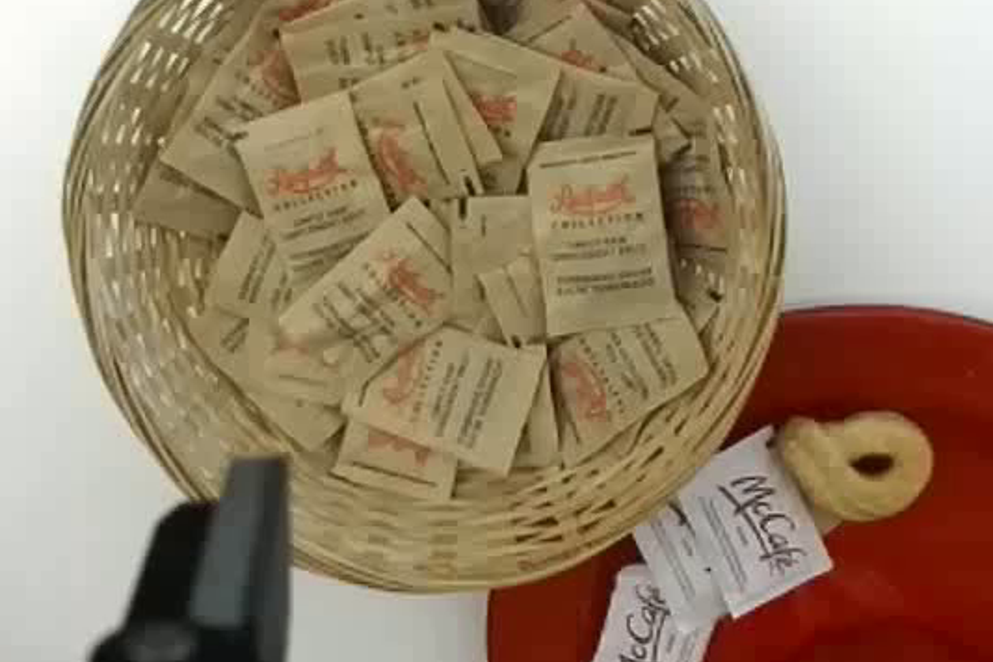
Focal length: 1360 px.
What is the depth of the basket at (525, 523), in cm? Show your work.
Real span ≈ 22.6 cm
Edge pixels: (119, 37), (735, 412)
Span in pixels = √((735 - 119)² + (412 - 37)²) = 721 px
Depth = focal length × real span / span in pixels = 1360 × 22.6 / 721 = 42.6 cm
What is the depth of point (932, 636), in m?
0.52
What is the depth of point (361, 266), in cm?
45.9
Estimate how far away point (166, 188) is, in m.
0.46
